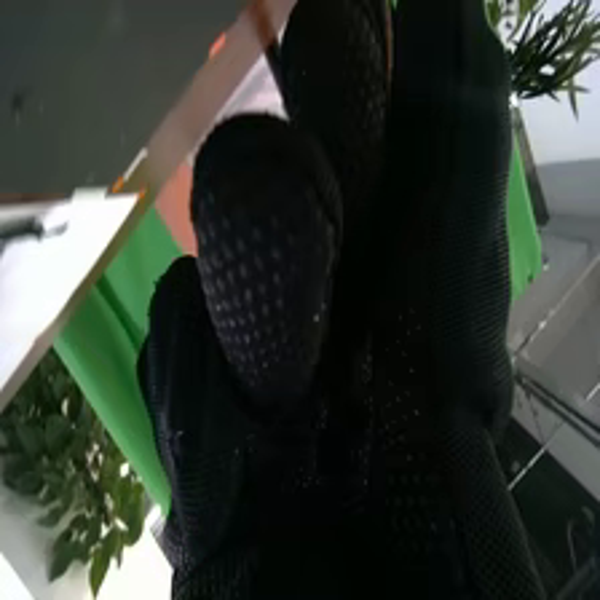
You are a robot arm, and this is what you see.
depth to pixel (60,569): 2.47 meters
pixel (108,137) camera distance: 0.21 meters
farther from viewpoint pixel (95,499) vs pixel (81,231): pixel (95,499)
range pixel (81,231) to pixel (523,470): 3.19 meters
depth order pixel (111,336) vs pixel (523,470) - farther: pixel (523,470)
